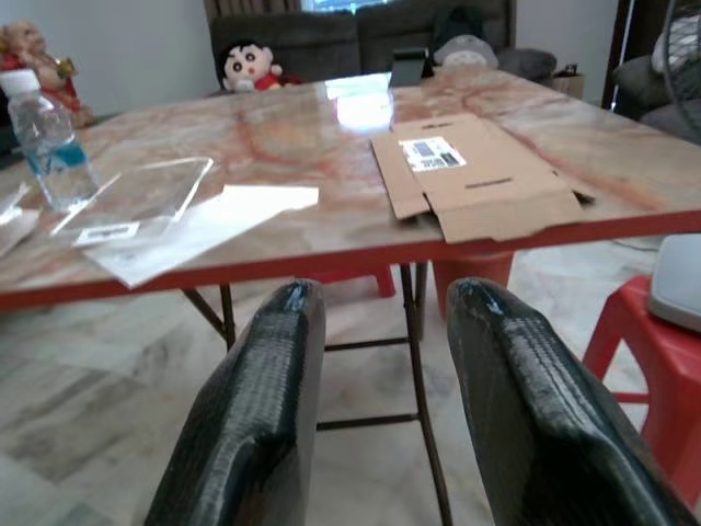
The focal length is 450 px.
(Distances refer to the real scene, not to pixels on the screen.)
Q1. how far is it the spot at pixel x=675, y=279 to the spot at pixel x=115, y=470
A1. The distance is about 1152 millimetres.

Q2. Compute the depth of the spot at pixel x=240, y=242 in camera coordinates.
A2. That's 348 millimetres.

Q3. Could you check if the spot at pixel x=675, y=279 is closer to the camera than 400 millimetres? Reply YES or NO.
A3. NO

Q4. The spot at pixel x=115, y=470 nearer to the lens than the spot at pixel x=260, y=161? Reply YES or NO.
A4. NO

